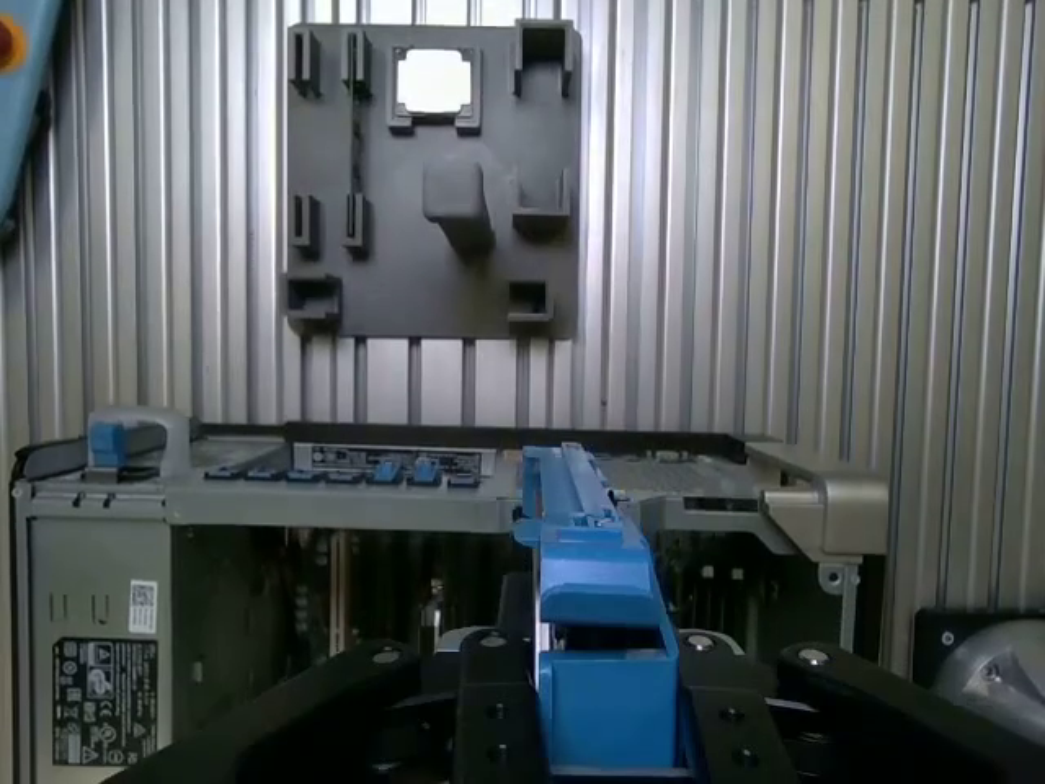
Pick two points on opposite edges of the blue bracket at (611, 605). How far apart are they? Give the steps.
Actual span ≈ 2.2 cm
Edge pixels: (541, 615), (662, 598)
Span in pixels = √((662 - 541)² + (615 - 598)²) = 122 px
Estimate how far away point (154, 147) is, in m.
0.456
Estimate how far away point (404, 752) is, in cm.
10.5
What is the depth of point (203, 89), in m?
0.456
